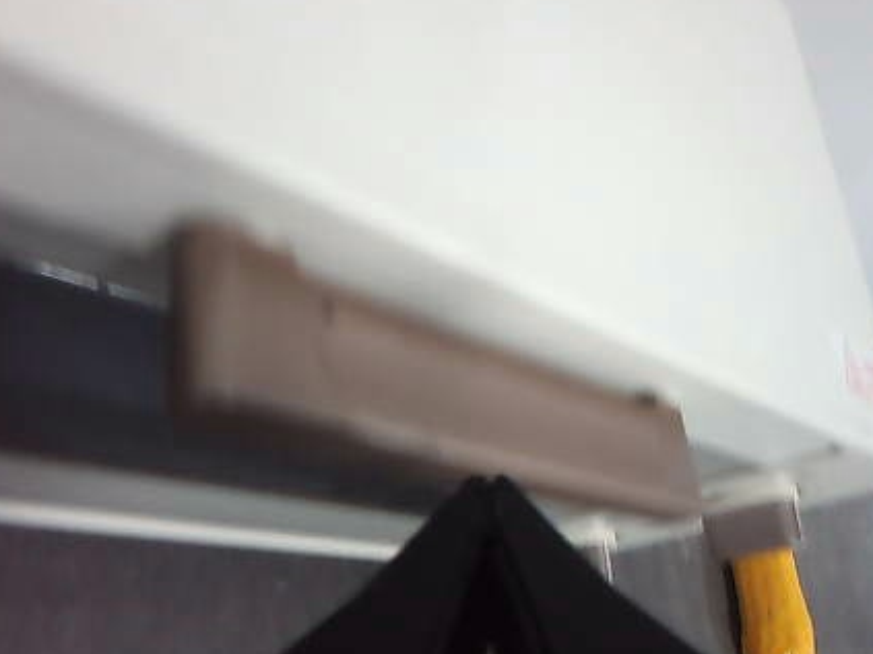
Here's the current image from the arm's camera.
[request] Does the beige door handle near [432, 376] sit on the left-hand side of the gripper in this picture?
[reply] yes
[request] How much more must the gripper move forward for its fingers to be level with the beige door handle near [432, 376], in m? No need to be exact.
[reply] about 0.04m
